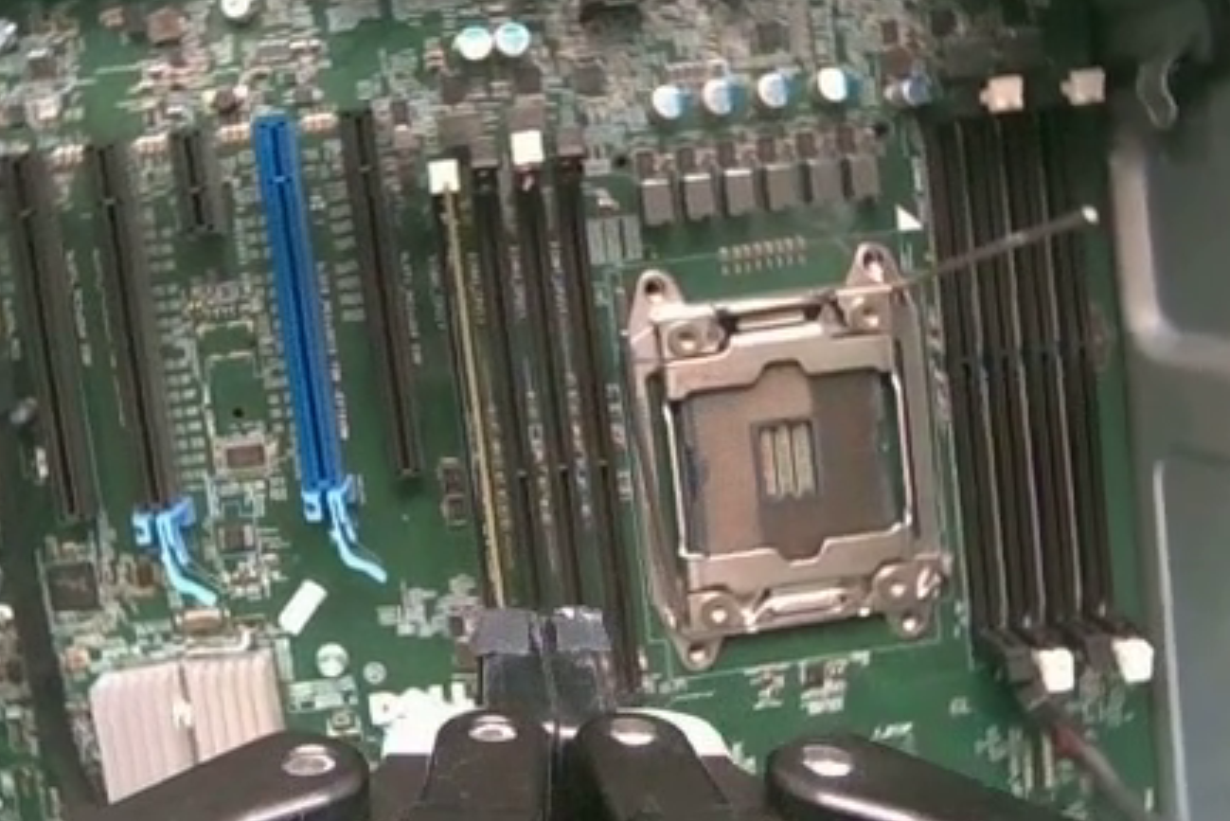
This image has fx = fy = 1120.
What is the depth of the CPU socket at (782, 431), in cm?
28.9
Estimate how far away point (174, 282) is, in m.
0.278
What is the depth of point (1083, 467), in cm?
28.6
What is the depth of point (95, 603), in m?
0.282
